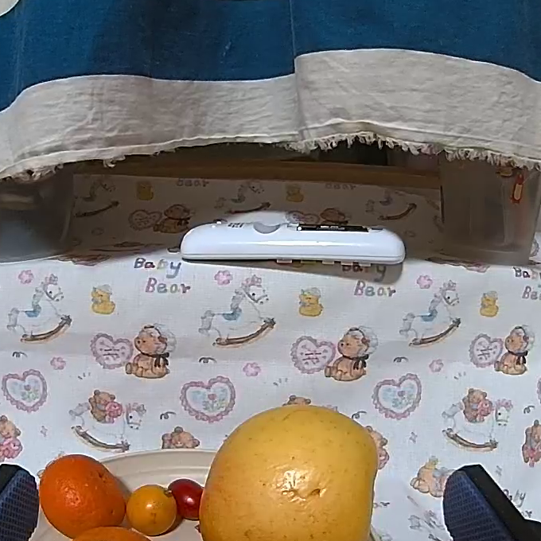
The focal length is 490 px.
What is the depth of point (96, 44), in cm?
21.7
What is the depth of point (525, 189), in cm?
29.6
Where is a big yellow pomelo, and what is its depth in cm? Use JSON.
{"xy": [284, 512], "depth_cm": 18.3}
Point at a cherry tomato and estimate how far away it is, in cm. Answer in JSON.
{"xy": [187, 491], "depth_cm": 26.9}
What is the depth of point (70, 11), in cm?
20.9
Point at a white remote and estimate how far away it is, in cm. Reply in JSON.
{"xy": [280, 239], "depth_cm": 29.4}
